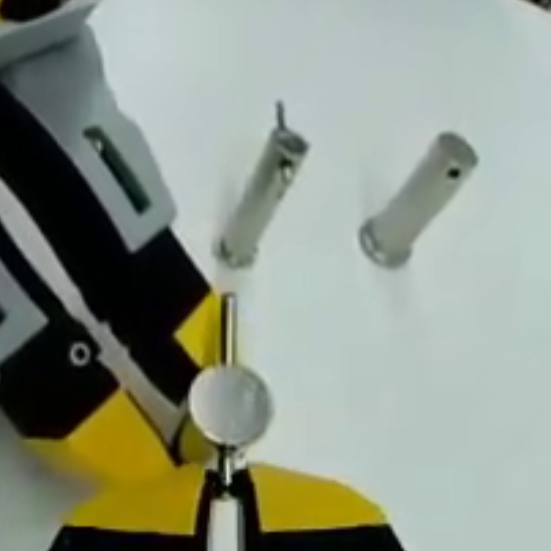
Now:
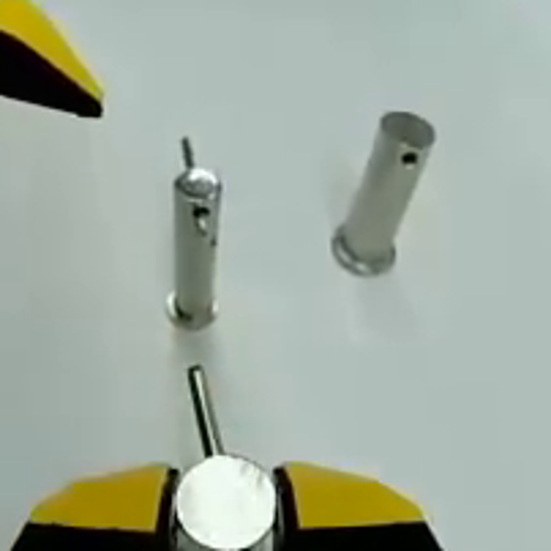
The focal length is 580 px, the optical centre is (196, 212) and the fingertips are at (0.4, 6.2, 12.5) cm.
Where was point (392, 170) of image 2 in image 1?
[436, 180]
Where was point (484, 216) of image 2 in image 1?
[491, 248]
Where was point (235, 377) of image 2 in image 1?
[256, 320]
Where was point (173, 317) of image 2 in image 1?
[216, 252]
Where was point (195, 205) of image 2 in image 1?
[283, 157]
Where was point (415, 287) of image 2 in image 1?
[421, 292]
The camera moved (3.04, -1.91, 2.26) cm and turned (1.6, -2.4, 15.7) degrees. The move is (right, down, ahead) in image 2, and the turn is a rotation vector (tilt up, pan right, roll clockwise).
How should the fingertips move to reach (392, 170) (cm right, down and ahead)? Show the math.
Same point in image 1: (436, 180)
Lens distortion: too large to triangulate
Depth ~ 18.6 cm
Right of the camera ~ 6.5 cm
Down from the camera ~ -1.4 cm
Offset = (right, down, depth) - fingertips = (6.5, -1.4, 18.6) - (0.4, 6.2, 12.5) = (6.1, -7.6, 6.1) cm
Is that point where the fingertips would close? no
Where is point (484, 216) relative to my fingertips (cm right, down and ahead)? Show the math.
Same point in image 1: (491, 248)
Lens distortion: too large to triangulate
Depth ~ 24.1 cm
Right of the camera ~ 13.1 cm
Down from the camera ~ 0.2 cm
Offset = (right, down, depth) - fingertips = (13.1, 0.2, 24.1) - (0.4, 6.2, 12.5) = (12.7, -6.0, 11.6) cm
Is that point where the fingertips would close? no
